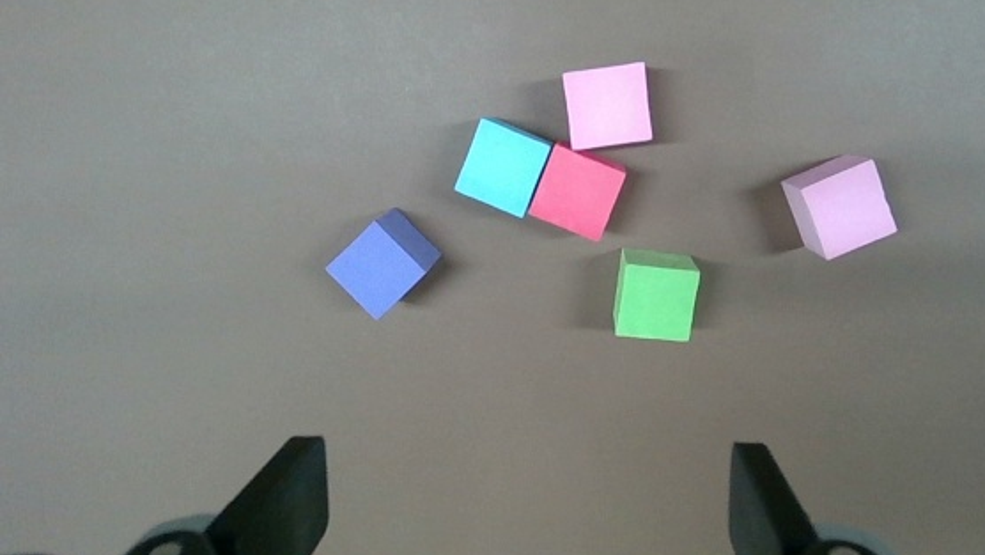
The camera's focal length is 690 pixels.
Operator: How much should the hand move in the plane at right angles to the fingers to point right at the pink block at (837, 201) in mm?
Robot: right 215 millimetres / up 43 millimetres
Operator: Report the depth value at the light blue block at (505, 158). Use mm.
Robot: 539 millimetres
Operator: How big is the sideways gap from the hand to the pink-red block at (580, 185), and which way in mm?
Robot: right 16 millimetres
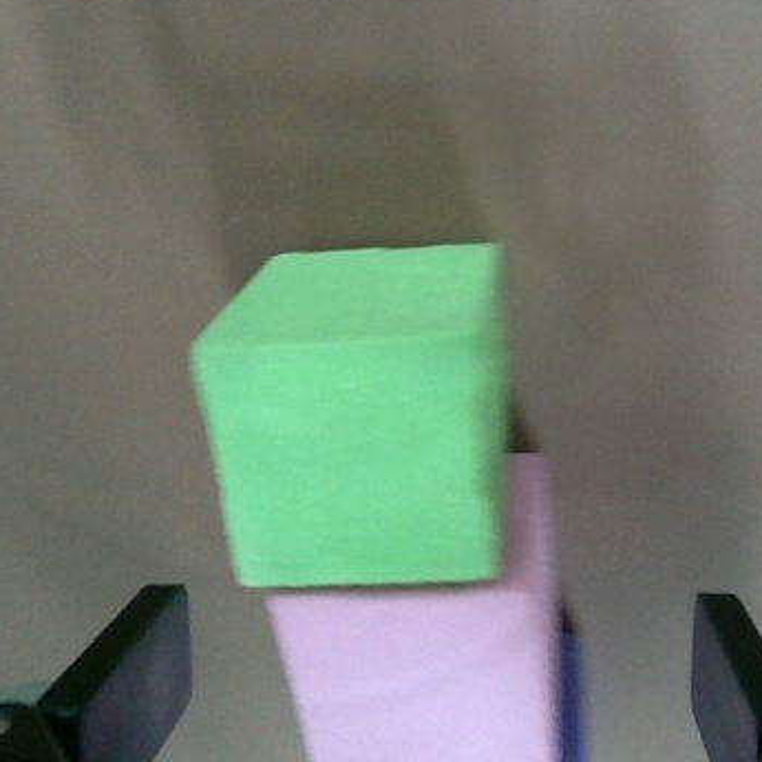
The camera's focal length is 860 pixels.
Operator: How much should the hand move in the plane at right angles to the fingers to point right at the green block at (350, 369) in mm?
Robot: left 19 millimetres / up 50 millimetres
Operator: Report the depth value at the green block at (350, 369). Use mm.
Robot: 170 millimetres
Operator: How big is the sideways gap from the hand to the pink block at (414, 679), and which way in mm?
Robot: left 9 millimetres
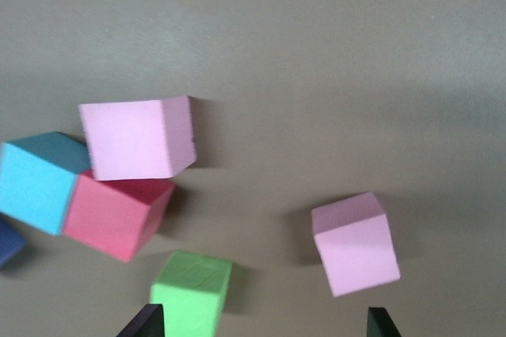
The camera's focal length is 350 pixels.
Operator: How much should the hand move in the plane at right angles to the fingers to point right at the pink block at (351, 232) in mm?
Robot: right 61 millimetres / up 21 millimetres
Operator: Report the depth value at the pink-red block at (116, 216). Use mm.
Robot: 284 millimetres
Operator: How big is the sideways gap from the hand to the green block at (191, 285), and which way in mm?
Robot: left 77 millimetres
